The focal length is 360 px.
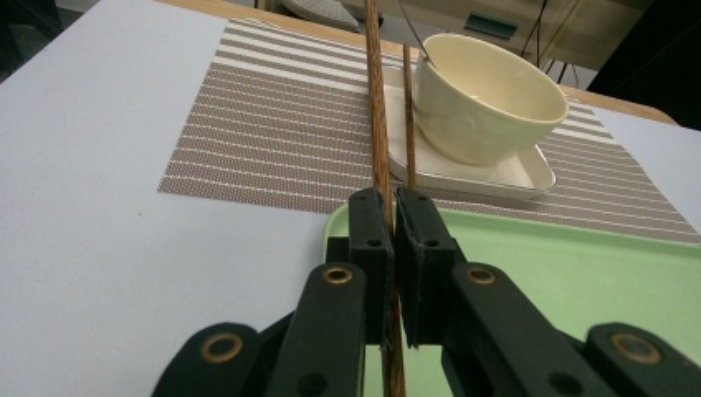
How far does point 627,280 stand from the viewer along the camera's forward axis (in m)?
0.251

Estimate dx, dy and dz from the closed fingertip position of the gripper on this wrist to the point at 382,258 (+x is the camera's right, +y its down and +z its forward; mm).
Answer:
(-4, 6, -37)

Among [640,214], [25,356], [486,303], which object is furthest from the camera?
[640,214]

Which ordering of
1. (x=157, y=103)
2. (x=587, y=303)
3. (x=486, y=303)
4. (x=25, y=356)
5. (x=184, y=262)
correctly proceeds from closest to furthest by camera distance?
(x=486, y=303) → (x=25, y=356) → (x=184, y=262) → (x=587, y=303) → (x=157, y=103)

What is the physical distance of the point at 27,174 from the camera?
18.7 cm

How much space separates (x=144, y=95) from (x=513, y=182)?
0.952ft

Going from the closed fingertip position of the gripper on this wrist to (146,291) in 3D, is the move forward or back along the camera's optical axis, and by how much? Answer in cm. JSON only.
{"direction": "forward", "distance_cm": 5.1}

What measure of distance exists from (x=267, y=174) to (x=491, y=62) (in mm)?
223

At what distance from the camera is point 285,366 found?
49mm

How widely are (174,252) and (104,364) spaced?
5.6 cm

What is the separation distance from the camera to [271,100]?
0.290 metres

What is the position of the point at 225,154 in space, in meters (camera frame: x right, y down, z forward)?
(-0.081, -0.028, 0.234)

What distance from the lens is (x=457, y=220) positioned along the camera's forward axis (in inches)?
9.38

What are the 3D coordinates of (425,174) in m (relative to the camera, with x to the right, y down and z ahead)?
(0.053, -0.016, 0.250)

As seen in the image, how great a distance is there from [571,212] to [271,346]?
303 millimetres

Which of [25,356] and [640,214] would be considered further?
[640,214]

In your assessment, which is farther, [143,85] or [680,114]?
[680,114]

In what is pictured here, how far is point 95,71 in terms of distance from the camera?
0.838ft

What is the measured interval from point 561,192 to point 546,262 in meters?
0.096

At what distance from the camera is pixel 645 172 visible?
1.241ft

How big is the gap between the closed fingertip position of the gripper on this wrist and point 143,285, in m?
0.123

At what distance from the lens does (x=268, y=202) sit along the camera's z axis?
21.6 cm

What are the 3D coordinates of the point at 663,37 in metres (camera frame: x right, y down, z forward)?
(0.977, -0.499, 1.107)

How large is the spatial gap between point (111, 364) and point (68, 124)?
155 mm

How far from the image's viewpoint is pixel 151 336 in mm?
151

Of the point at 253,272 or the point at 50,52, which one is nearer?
the point at 253,272

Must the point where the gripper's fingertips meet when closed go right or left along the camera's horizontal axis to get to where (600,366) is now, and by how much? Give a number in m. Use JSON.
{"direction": "right", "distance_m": 0.028}
